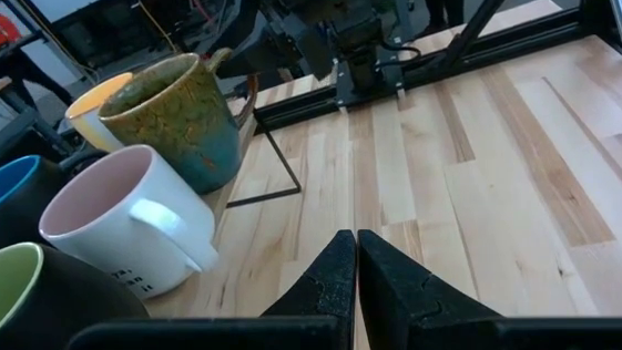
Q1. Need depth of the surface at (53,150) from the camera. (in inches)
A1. 133.5 inches

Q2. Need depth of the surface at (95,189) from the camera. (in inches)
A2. 11.6 inches

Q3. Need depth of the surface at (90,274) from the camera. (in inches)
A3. 8.3 inches

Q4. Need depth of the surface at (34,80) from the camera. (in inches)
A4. 153.7 inches

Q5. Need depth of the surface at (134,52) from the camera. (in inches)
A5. 195.1 inches

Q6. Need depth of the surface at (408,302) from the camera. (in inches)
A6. 2.5 inches

